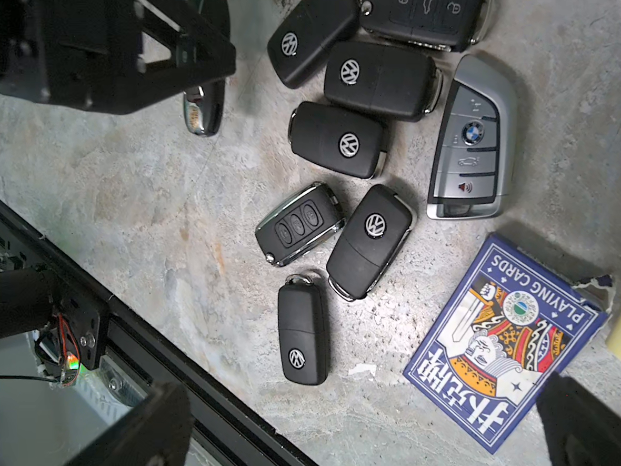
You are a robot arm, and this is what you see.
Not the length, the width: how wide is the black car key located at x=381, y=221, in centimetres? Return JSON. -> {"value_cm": 3.3}
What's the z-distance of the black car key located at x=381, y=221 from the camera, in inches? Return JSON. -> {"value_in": 8.0}
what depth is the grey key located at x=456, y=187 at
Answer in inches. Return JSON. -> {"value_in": 7.3}
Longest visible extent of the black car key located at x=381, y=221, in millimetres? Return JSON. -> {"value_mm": 66}
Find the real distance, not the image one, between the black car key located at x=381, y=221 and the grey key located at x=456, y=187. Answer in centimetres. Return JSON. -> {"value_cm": 4.4}
